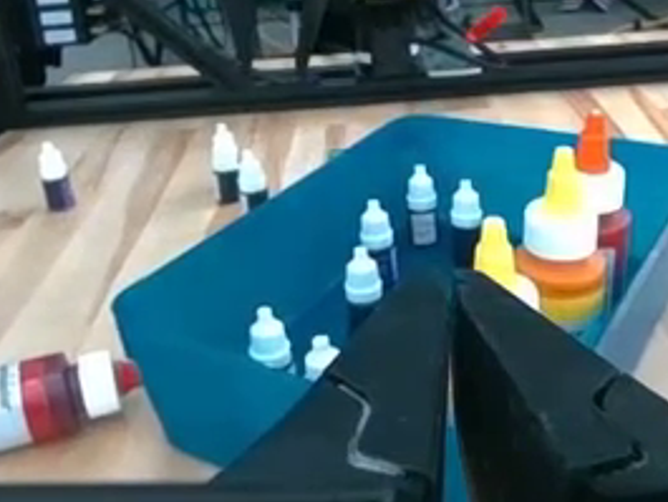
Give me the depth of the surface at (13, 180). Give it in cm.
65.9

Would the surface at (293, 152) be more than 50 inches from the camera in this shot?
No.

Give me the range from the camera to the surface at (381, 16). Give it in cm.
72.7

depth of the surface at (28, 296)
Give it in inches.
19.4

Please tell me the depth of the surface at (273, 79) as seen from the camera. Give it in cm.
75.6

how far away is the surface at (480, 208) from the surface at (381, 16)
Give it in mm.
329

